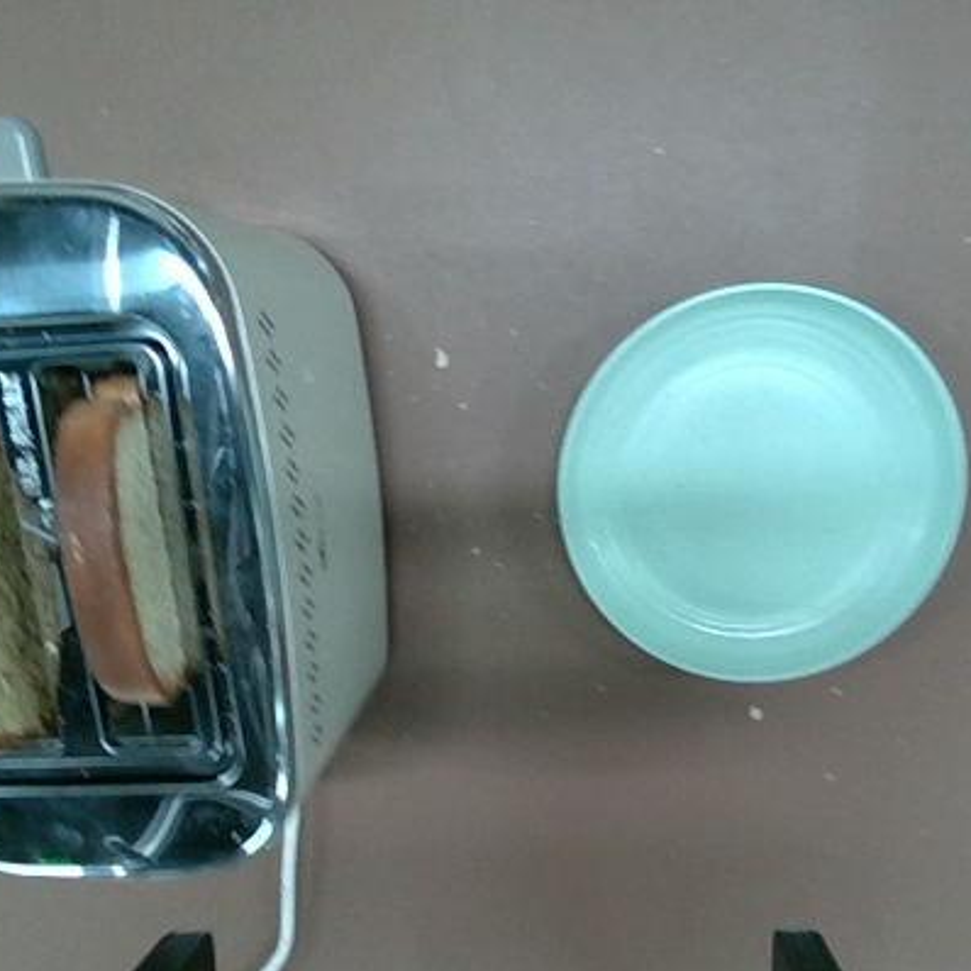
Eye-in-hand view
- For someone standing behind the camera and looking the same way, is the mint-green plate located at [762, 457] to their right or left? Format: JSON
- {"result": "right"}
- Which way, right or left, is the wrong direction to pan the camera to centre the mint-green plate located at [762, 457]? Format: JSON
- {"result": "left"}
